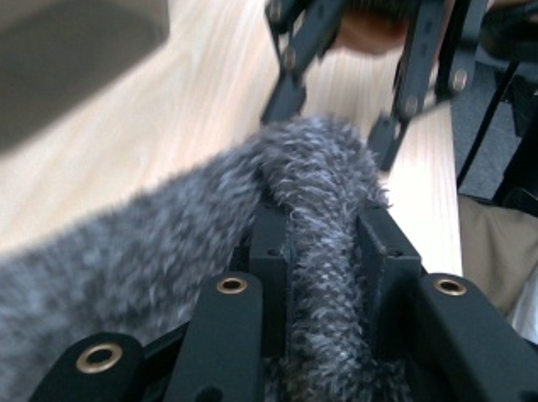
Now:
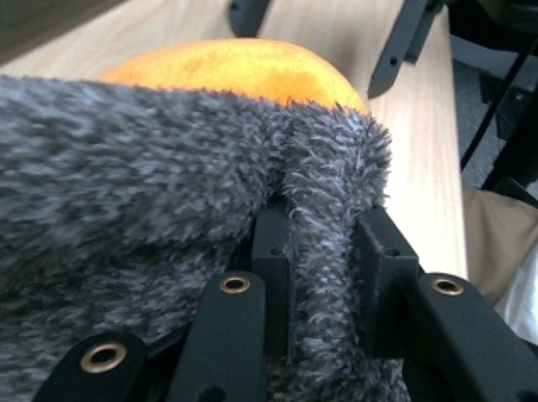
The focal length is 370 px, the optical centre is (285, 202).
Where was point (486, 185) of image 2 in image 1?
[496, 196]
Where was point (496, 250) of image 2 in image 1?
[502, 266]
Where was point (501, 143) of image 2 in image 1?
[518, 141]
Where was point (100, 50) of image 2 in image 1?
[127, 108]
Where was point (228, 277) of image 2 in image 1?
on the gripper
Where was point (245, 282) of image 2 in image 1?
on the gripper
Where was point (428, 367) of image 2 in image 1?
on the gripper
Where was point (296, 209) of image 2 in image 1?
moved
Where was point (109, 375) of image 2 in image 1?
on the gripper
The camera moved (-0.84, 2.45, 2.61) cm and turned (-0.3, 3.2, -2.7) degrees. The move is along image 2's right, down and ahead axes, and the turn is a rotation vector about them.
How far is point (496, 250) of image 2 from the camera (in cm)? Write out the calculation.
In image 1: (502, 266)
Lens distortion: small
Corrected for the turn = (502, 266) rotated by (0.3, -3.2, 2.7) degrees = (472, 271)
Disparity in x = 472 - 496 = -24 px
Pixels from centre = 472 - 285 = 187 px
Depth = (focal length * move right - pixels from centre * move ahead) / disparity = (370 * (-0.84) - 187 * 2.61) / (-24) = (-310.8 - 488.07) / (-24) = -798.87 / (-24) = 33.3 cm
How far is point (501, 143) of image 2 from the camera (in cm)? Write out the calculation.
In image 1: (518, 141)
Lens distortion: small
Corrected for the turn = (518, 141) rotated by (0.3, -3.2, 2.7) degrees = (493, 151)
Disparity in x = 493 - 501 = -8 px, too small to triangulate
Depth by eye ≈ 125.2 cm
